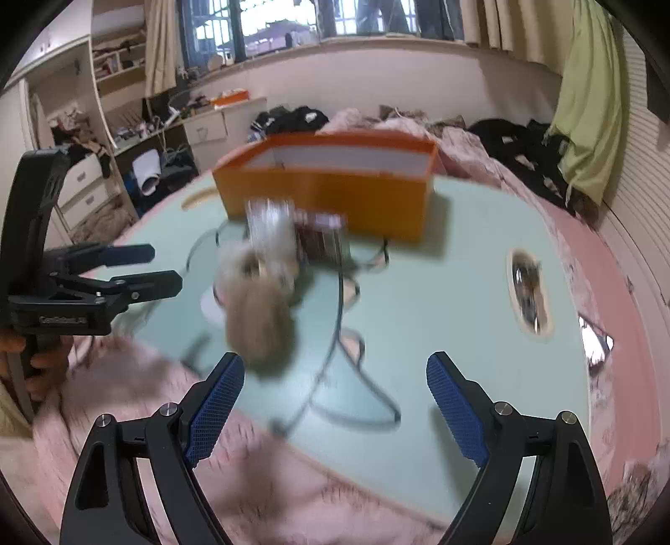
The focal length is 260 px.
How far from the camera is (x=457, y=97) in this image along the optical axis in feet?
3.20

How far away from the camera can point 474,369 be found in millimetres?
152

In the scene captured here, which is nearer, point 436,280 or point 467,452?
point 467,452

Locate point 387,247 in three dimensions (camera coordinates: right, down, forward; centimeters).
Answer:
(4.5, -3.5, 24.0)

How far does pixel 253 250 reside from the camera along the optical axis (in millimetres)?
202

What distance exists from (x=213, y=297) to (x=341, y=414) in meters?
0.16

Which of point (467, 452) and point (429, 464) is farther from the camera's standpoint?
point (429, 464)

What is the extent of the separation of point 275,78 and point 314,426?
1672mm

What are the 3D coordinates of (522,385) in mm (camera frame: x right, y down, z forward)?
(130, 71, 141)

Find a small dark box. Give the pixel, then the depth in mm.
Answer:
[321,243], 220 mm

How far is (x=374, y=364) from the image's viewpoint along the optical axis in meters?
0.16

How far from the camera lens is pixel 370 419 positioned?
0.14 metres

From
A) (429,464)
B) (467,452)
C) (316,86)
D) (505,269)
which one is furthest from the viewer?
(316,86)

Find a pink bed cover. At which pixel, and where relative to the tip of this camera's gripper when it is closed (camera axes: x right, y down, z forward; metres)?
(268, 482), offset (-0.039, 0.070, -0.022)

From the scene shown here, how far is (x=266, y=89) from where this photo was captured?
118.2cm

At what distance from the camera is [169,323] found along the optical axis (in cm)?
20.0

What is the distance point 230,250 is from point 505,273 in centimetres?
25.5

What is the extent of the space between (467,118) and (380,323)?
1396 mm

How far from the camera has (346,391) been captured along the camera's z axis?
14.7 centimetres
